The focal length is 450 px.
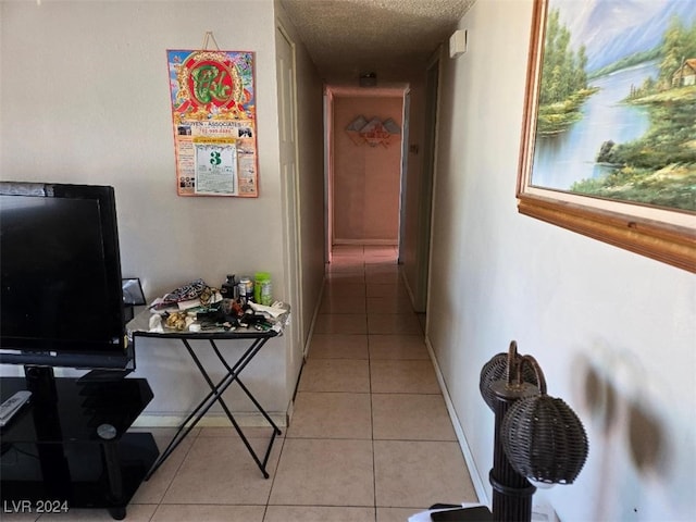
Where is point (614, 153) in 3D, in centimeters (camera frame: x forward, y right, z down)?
(89, 53, -21)

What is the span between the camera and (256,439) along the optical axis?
88.2 inches

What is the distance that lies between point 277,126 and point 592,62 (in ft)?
4.51

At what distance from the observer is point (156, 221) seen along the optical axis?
2.14 metres

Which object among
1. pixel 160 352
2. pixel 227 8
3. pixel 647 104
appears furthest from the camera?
pixel 160 352

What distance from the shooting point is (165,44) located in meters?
1.96

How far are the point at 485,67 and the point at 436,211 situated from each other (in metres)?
1.29

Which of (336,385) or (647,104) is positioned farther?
(336,385)

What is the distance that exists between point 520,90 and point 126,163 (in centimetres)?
171

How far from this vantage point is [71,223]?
5.31ft

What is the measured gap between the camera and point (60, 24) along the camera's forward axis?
76.2 inches

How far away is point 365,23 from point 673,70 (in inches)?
81.3

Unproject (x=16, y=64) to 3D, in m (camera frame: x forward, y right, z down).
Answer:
(1.97, -1.46, -0.86)

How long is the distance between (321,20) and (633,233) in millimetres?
2121

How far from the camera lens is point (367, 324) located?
377cm

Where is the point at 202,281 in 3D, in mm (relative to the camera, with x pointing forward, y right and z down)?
(2184, -709, 98)

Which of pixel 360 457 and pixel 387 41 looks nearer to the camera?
pixel 360 457

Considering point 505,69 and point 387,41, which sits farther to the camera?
point 387,41

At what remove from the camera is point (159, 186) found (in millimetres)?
2100

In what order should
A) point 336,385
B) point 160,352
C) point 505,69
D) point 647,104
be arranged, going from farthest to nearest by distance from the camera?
1. point 336,385
2. point 160,352
3. point 505,69
4. point 647,104

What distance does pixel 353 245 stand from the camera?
22.2 feet

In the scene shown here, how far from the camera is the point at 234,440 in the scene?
2.24 meters

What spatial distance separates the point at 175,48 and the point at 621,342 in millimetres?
2003
